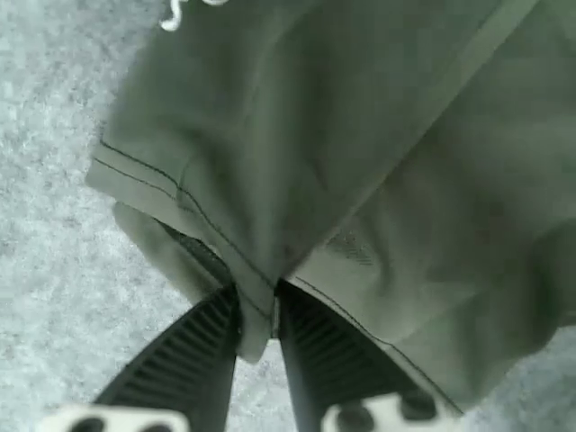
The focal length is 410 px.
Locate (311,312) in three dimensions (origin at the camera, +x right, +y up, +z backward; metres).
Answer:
(0.007, -0.027, -0.113)

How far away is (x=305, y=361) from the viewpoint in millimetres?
95

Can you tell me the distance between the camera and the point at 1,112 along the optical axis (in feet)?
0.522

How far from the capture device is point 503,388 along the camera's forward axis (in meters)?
0.209

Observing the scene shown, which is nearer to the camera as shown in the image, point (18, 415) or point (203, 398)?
point (203, 398)

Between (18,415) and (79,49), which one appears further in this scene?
(18,415)

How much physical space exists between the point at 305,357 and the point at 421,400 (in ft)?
0.093

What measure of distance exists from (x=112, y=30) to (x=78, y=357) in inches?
6.03

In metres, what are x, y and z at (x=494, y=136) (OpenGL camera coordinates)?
(0.076, 0.029, -0.149)

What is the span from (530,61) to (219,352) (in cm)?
13.9

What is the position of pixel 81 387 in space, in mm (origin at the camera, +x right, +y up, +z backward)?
(-106, -88, -209)

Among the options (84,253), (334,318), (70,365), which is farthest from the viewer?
(70,365)

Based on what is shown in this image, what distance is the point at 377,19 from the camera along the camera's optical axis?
13.1 centimetres

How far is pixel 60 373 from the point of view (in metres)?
0.206

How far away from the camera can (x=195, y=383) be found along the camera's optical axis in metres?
0.086

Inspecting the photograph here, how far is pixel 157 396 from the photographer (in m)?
0.082

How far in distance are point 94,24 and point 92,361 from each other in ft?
0.506

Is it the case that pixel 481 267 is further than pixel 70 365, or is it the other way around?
pixel 70 365

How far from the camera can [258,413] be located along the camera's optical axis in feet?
0.711

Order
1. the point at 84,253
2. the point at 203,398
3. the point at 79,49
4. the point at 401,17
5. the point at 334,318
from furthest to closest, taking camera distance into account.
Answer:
the point at 84,253 > the point at 79,49 > the point at 401,17 > the point at 334,318 > the point at 203,398

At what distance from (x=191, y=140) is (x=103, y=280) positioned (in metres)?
0.088

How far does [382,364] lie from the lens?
90 mm
